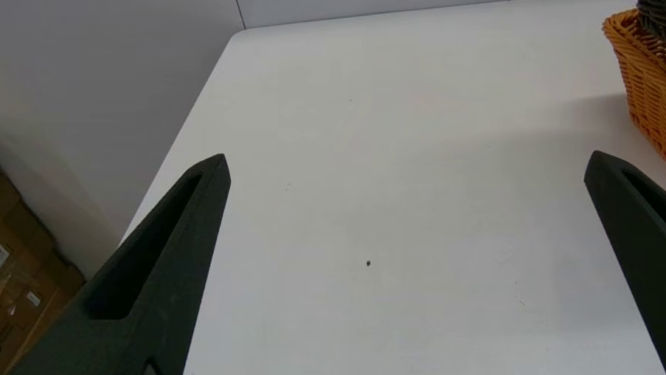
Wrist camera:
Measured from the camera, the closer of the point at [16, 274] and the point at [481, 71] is the point at [481, 71].
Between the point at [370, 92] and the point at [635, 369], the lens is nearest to the point at [635, 369].
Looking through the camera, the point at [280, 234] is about 40 cm away.
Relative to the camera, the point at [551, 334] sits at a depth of 30 cm.
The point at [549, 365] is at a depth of 28 cm.
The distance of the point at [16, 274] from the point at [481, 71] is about 102 cm.
